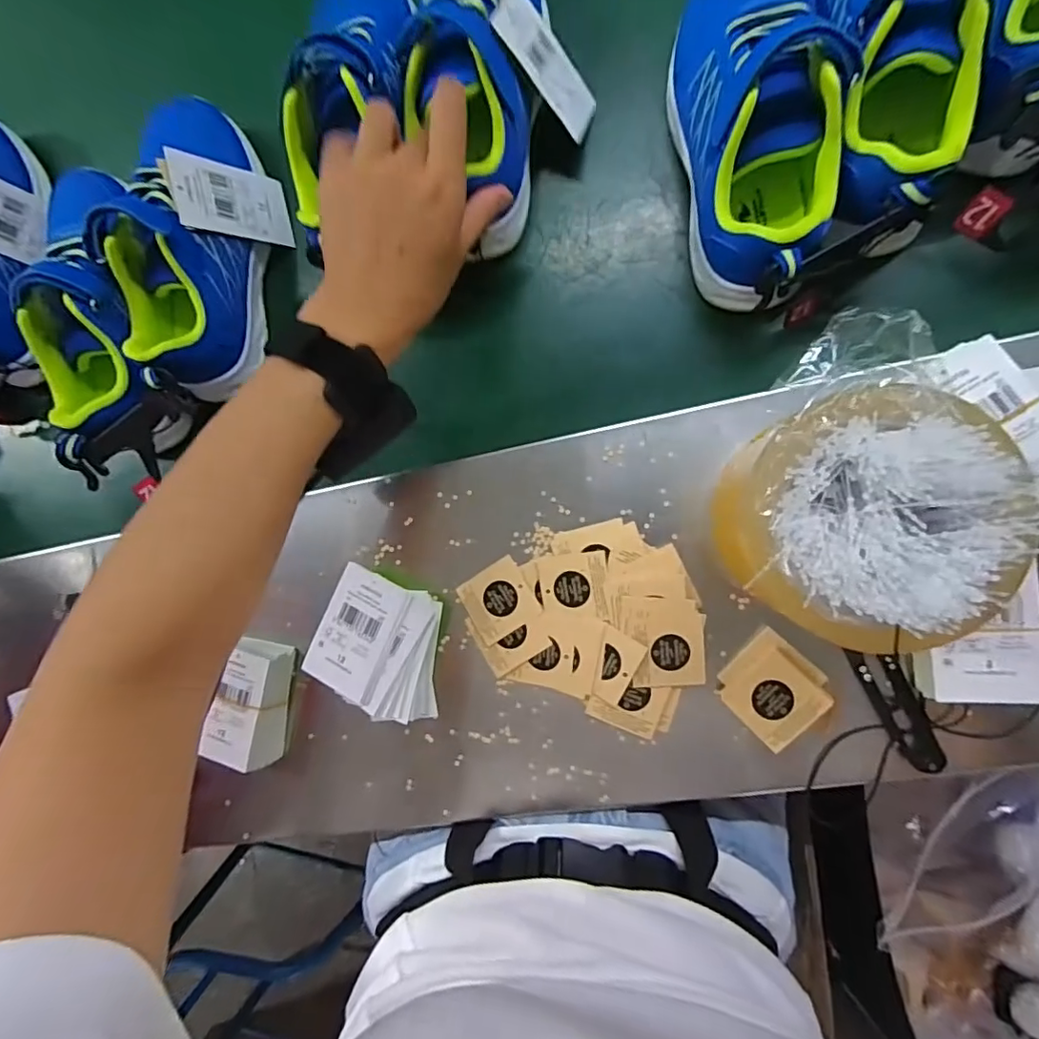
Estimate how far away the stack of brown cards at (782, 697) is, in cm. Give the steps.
Edges: (736, 653), (811, 727)
Actual span ≈ 6.2 cm
Span in the image = sqrt((811 - 736)^2 + (727 - 653)^2) = 105 px
Focal length ≈ 540 px
Depth = focal length * actual span / span in the image = 540 * 6.2 / 105 = 31.9 cm
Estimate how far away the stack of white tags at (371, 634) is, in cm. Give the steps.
Edges: (303, 659), (438, 714)
Actual span ≈ 9.6 cm
Span in the image = sqrt((438 - 303)^2 + (714 - 659)^2) = 146 px
Depth = focal length * actual span / span in the image = 540 * 9.6 / 146 = 35.5 cm
